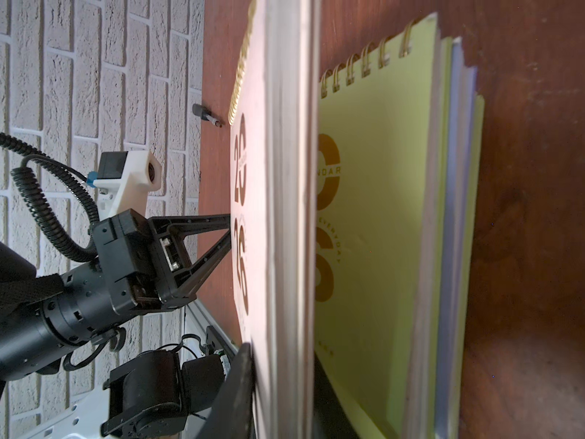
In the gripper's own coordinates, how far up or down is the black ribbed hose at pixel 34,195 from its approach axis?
up 2.8 centimetres

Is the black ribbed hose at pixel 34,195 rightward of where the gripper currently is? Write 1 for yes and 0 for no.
0

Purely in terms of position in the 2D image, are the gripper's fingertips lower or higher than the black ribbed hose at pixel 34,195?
lower

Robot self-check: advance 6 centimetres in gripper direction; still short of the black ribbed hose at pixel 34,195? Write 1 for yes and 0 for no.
1

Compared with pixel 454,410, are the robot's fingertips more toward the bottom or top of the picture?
top

